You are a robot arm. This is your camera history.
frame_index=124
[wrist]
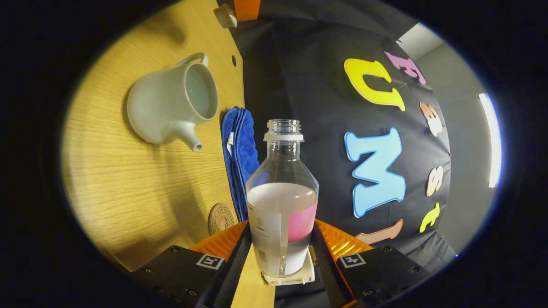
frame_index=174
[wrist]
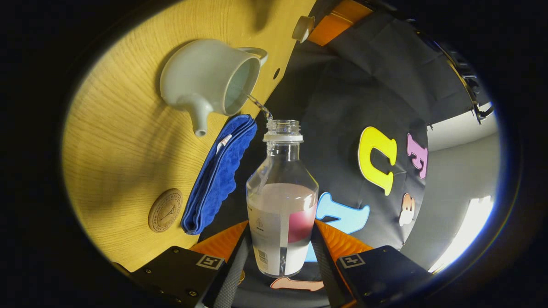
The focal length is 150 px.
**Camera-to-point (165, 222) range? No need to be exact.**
Its depth is about 15cm.

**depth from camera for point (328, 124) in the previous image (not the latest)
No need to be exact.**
About 51cm from the camera.

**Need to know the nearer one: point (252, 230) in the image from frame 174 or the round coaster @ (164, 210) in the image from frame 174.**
The closer one is point (252, 230) in the image from frame 174.

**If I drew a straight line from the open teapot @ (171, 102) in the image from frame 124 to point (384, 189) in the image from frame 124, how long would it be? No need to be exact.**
Roughly 68cm in a straight line.

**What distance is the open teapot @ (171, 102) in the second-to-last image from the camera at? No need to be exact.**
Close to 8cm.

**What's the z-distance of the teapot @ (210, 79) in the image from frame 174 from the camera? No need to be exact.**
8cm.

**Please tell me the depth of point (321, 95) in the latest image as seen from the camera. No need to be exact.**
It's about 63cm away.

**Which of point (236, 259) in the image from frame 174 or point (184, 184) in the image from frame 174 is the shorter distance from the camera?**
Point (236, 259) in the image from frame 174 is nearer.

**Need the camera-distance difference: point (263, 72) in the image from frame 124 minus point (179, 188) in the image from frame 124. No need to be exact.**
by 42cm

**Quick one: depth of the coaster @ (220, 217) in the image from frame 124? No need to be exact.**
The depth is 20cm.

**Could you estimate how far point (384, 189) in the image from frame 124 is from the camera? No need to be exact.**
It's about 47cm away.

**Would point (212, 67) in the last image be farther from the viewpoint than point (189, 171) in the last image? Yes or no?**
no

